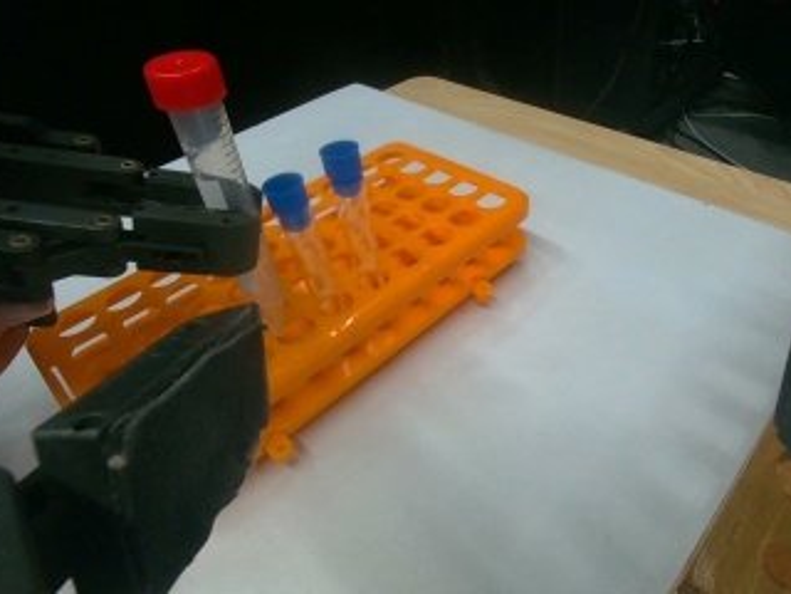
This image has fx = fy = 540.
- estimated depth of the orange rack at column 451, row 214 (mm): 304
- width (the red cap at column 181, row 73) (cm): 2.0
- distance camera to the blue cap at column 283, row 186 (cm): 20.9
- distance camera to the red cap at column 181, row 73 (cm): 15.6
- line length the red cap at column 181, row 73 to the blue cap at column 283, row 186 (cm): 5.8
